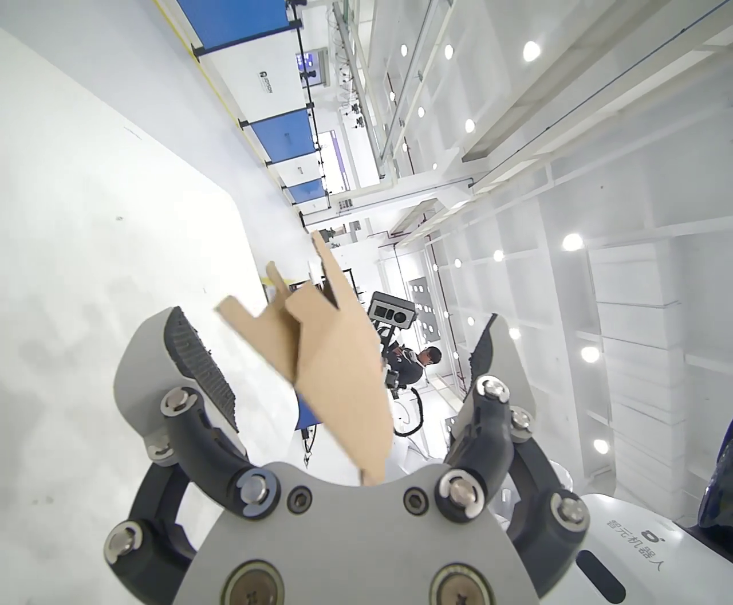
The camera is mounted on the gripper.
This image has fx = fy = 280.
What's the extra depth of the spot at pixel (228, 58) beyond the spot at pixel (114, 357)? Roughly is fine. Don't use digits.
two hundred sixty-three centimetres

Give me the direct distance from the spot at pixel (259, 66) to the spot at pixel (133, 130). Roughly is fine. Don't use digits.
three hundred eighty-eight centimetres

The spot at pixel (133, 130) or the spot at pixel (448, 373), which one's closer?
the spot at pixel (133, 130)

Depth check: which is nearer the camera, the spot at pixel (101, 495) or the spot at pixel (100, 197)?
the spot at pixel (101, 495)

